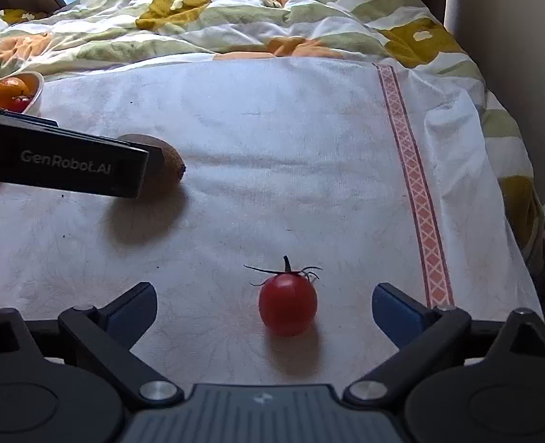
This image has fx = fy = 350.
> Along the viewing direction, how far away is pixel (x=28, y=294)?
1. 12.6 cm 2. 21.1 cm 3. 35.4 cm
2.
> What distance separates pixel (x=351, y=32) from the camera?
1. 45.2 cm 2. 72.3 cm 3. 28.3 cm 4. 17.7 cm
2.
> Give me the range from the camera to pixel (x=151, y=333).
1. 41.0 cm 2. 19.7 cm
2.
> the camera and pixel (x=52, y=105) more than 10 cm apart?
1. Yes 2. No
1.
